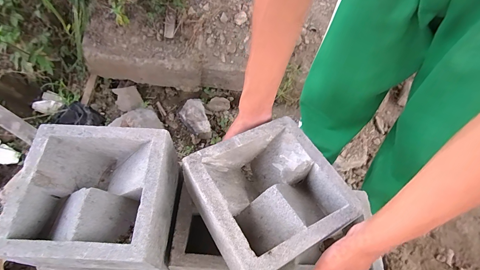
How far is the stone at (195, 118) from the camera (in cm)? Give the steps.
Edge pixels: (188, 99), (199, 134)
Real size ≈ 14.9 cm
Size in pixels = √((199 − 188)² + (134 − 99)²) = 37 px
Focal length ≈ 270 px
Distance from the camera = focal length × real size ÷ size in pixels = 270 × 14.9 ÷ 37 = 108.7 cm
